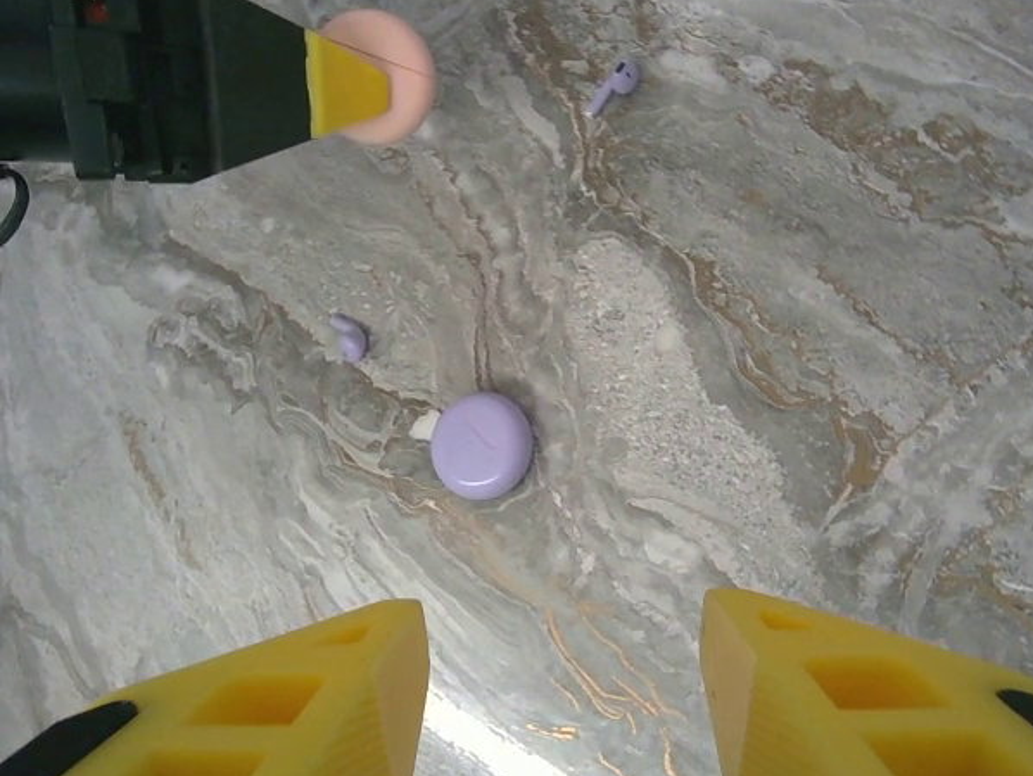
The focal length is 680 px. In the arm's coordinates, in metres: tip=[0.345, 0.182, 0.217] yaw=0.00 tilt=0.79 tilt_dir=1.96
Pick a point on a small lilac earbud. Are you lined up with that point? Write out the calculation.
Small lilac earbud: pixel (624, 78)
Spot straight below the gripper: (737, 580)
Gap right in the picture: about -0.030 m
Gap up in the picture: about 0.236 m
Picture right, in the arm's axes = (cos(yaw), sin(yaw)) = (cos(0.00), sin(0.00)) = (1.000, 0.000)
Picture up, in the arm's axes = (-sin(yaw), cos(yaw)) = (0.000, 1.000)
Move = gap right * picture right + gap up * picture up = -0.030 * (1.000, 0.000) + 0.236 * (0.000, 1.000) = (-0.030, 0.236) m
Target = tip + move = (0.345, 0.182) + (-0.030, 0.236) = (0.315, 0.418) m
Length of the move = sqrt((-0.030)^2 + 0.236^2) = 0.238 m
Lined up (within 0.02 m)? 0.238 >= 0.02, so no
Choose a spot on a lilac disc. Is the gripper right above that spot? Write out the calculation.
Lilac disc: pixel (481, 441)
Spot straight below the gripper: (737, 580)
Gap right in the picture: about -0.105 m
Gap up in the picture: about 0.062 m
Picture right, in the arm's axes = (cos(yaw), sin(yaw)) = (cos(0.00), sin(0.00)) = (1.000, 0.000)
Picture up, in the arm's axes = (-sin(yaw), cos(yaw)) = (0.000, 1.000)
Move = gap right * picture right + gap up * picture up = -0.105 * (1.000, 0.000) + 0.062 * (0.000, 1.000) = (-0.105, 0.062) m
Target = tip + move = (0.345, 0.182) + (-0.105, 0.062) = (0.240, 0.244) m
Length of the move = sqrt((-0.105)^2 + 0.062^2) = 0.122 m
Lined up (within 0.02 m)? 0.122 >= 0.02, so no
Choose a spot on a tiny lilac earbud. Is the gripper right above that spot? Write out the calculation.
Tiny lilac earbud: pixel (354, 337)
Spot straight below the gripper: (737, 580)
Gap right in the picture: about -0.185 m
Gap up in the picture: about 0.125 m
Picture right, in the arm's axes = (cos(yaw), sin(yaw)) = (cos(0.00), sin(0.00)) = (1.000, 0.000)
Picture up, in the arm's axes = (-sin(yaw), cos(yaw)) = (0.000, 1.000)
Move = gap right * picture right + gap up * picture up = -0.185 * (1.000, 0.000) + 0.125 * (0.000, 1.000) = (-0.185, 0.125) m
Target = tip + move = (0.345, 0.182) + (-0.185, 0.125) = (0.160, 0.307) m
Length of the move = sqrt((-0.185)^2 + 0.125^2) = 0.223 m
Lined up (within 0.02 m)? 0.223 >= 0.02, so no
